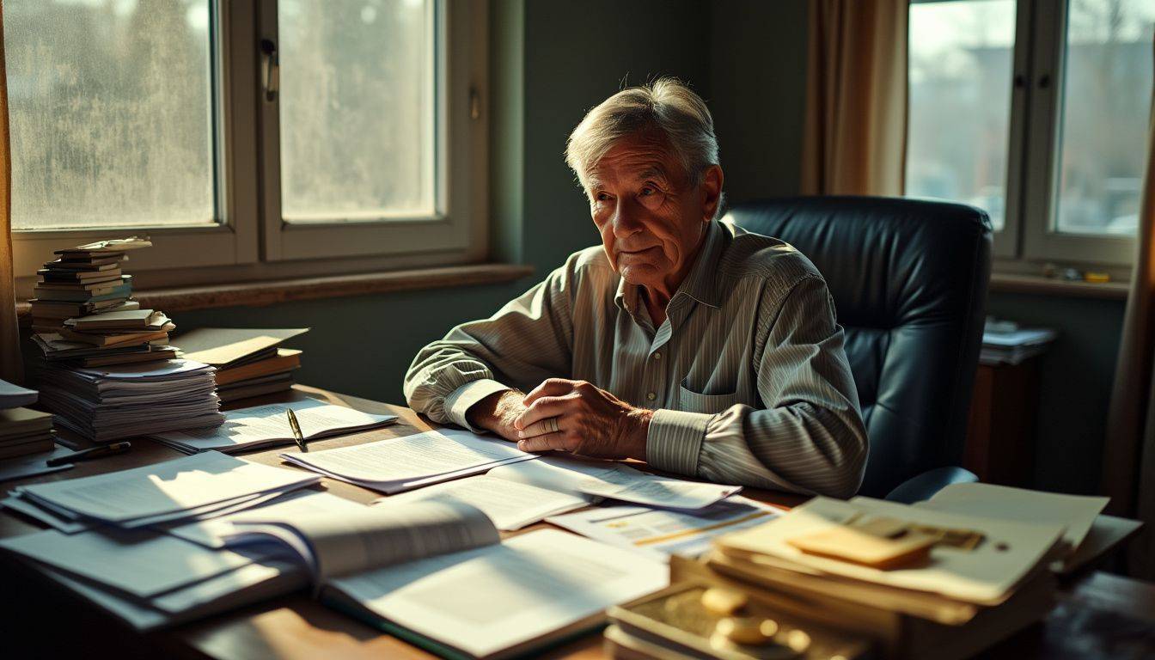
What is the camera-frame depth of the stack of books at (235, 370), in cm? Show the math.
Opposite edges: (179, 353), (301, 353)
Real size parallel to the image plane ≈ 22.4 cm
Size in the image = 301 - 179 = 122 px
Focal length ≈ 1050 px
Depth = focal length × real size / size in the image = 1050 × 22.4 / 122 = 192.8 cm
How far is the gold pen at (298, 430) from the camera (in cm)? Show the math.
Opposite edges: (288, 408), (304, 452)
Real size parallel to the image plane ≈ 7.2 cm
Size in the image = √((304 - 288)² + (452 - 408)²) = 47 px
Depth = focal length × real size / size in the image = 1050 × 7.2 / 47 = 160.9 cm
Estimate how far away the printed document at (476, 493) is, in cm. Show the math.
Opposite edges: (380, 501), (590, 504)
Real size parallel to the image plane ≈ 25.8 cm
Size in the image = √((590 - 380)² + (504 - 501)²) = 210 px
Depth = focal length × real size / size in the image = 1050 × 25.8 / 210 = 129.0 cm
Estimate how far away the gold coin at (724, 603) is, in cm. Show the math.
Opposite edges: (701, 595), (744, 607)
Real size parallel to the image plane ≈ 3.5 cm
Size in the image = √((744 - 701)² + (607 - 595)²) = 45 px
Depth = focal length × real size / size in the image = 1050 × 3.5 / 45 = 81.7 cm
